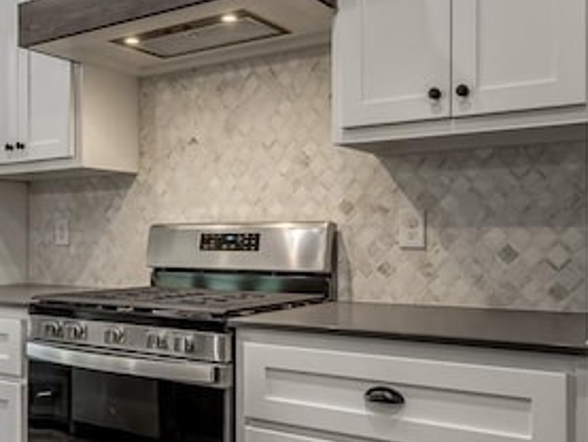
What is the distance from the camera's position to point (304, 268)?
7.71ft

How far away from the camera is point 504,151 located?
2102mm

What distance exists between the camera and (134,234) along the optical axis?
2.89 meters

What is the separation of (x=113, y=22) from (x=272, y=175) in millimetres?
780

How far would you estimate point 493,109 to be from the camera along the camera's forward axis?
1.79 m

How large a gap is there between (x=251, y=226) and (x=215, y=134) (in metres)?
0.42

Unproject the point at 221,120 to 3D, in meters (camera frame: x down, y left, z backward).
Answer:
(-0.39, 0.29, -2.65)

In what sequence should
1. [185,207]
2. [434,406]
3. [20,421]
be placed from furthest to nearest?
1. [185,207]
2. [20,421]
3. [434,406]

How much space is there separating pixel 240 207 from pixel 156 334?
2.60ft

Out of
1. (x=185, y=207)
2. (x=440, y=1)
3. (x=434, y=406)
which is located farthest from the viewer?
(x=185, y=207)

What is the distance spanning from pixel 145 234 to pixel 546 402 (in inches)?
72.2

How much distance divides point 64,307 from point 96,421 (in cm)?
37

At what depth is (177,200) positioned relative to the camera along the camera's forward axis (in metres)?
2.77

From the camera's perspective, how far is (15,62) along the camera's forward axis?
275cm

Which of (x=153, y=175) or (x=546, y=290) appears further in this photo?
(x=153, y=175)

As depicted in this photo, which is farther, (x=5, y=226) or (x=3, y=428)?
(x=5, y=226)

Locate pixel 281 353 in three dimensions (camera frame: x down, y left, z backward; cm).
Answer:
(34, 4, -175)

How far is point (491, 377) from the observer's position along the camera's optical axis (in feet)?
4.93

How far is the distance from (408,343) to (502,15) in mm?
856

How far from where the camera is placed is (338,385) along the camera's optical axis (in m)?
1.68

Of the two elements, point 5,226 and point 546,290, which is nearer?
point 546,290

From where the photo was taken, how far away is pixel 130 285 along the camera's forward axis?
290 centimetres

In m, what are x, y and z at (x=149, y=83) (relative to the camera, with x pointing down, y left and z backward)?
(-0.57, 0.61, -2.85)
